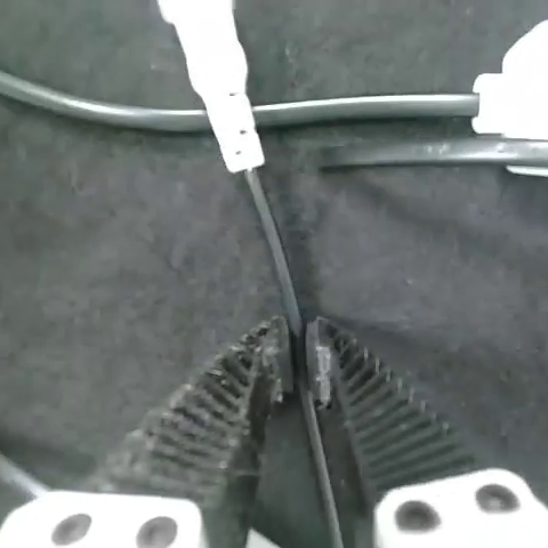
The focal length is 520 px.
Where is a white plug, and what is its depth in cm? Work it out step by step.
Position in the image: (202, 22)
Opposite edges: (194, 89), (247, 67)
Size in the image = sqrt((247 - 194)**2 + (89 - 67)**2) = 57 px
Physical size ~ 1.3 cm
Distance = focal length * physical size / size in the image = 520 * 1.3 / 57 = 11.9 cm
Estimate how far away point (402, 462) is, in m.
0.085
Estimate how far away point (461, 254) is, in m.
0.124
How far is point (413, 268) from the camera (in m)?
0.124
